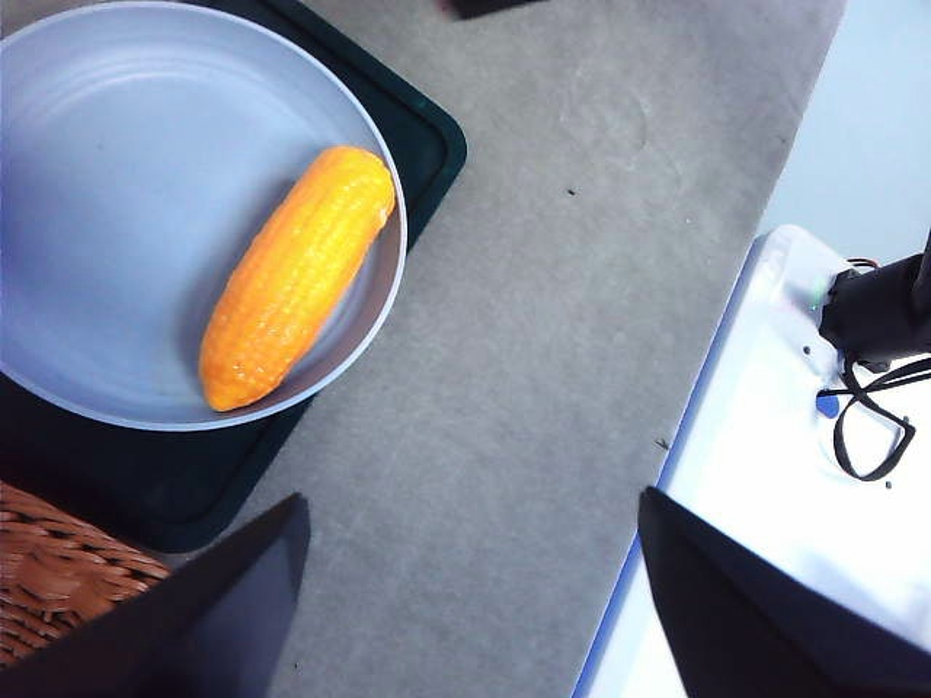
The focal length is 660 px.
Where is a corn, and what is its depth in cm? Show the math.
Pixel: (298, 275)
Edge pixels: (210, 405), (372, 154)
Size in the image = √((372 − 210)² + (405 − 154)²) = 299 px
Actual size ≈ 13.8 cm
Depth = focal length × actual size ÷ size in the image = 660 × 13.8 ÷ 299 = 30.5 cm
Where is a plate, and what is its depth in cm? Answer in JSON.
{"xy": [118, 191], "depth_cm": 31.4}
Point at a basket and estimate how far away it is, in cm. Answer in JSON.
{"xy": [58, 569], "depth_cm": 24.1}
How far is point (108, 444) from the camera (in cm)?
29.2
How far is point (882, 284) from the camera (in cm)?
41.7
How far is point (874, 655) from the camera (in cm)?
7.0
